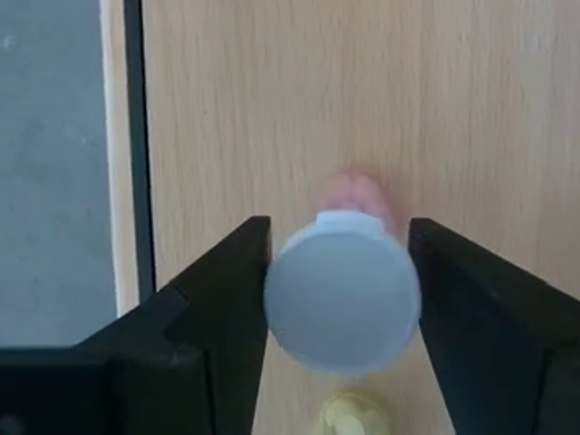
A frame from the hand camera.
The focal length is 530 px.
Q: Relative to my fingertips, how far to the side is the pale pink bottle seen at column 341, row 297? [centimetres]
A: Left 0.2 centimeters
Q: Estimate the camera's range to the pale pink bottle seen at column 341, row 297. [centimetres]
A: Approx. 8.6 centimeters
